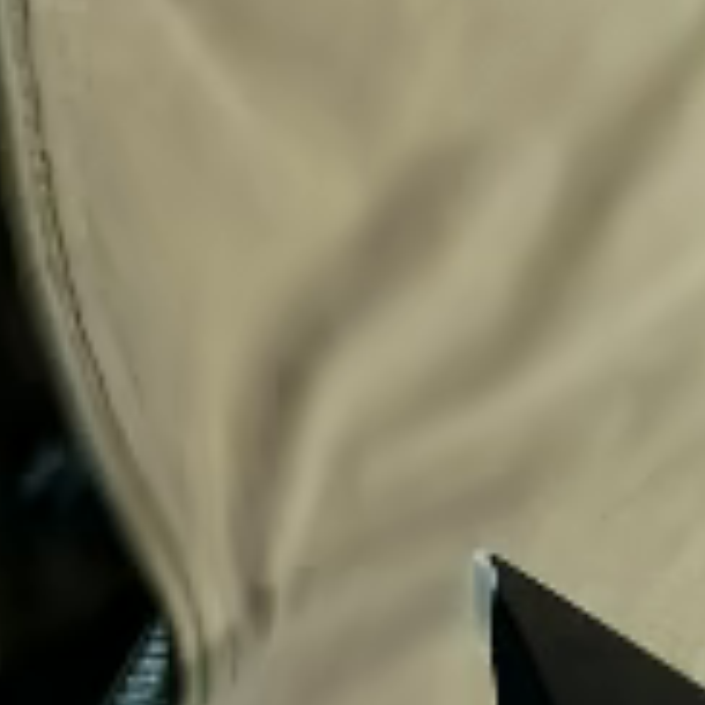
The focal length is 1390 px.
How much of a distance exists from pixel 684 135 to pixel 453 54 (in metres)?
0.076

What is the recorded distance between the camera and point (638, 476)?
34.1cm

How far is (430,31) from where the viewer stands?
282mm

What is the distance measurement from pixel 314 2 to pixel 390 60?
0.022m

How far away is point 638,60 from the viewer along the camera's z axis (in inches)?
12.74

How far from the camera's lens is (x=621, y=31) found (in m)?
0.319

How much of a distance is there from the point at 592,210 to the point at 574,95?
0.026m

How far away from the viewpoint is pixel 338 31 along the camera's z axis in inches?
10.49

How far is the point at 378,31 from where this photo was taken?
0.897 feet

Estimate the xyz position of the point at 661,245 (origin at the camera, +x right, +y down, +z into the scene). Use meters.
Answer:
(0.073, -0.025, 0.332)

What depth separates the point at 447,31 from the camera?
285 millimetres

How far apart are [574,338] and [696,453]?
6.2 cm

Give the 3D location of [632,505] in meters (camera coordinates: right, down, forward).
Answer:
(0.069, 0.038, 0.341)

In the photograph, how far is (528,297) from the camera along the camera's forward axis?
12.03 inches

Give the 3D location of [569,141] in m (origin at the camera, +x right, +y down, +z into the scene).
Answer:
(0.048, -0.047, 0.314)

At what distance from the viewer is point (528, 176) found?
1.005ft
